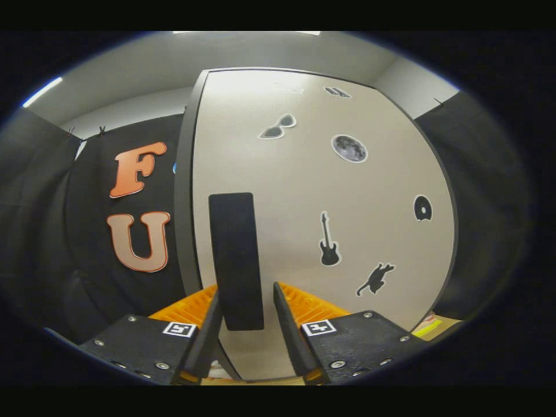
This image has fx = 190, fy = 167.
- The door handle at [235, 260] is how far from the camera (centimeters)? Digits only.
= 12.3
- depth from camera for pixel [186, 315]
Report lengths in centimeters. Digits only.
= 7.8
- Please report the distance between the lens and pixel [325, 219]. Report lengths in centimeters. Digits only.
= 17.7
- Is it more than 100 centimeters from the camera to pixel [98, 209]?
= No
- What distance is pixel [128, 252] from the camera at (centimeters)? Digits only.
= 53.4
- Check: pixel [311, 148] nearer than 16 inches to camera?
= Yes
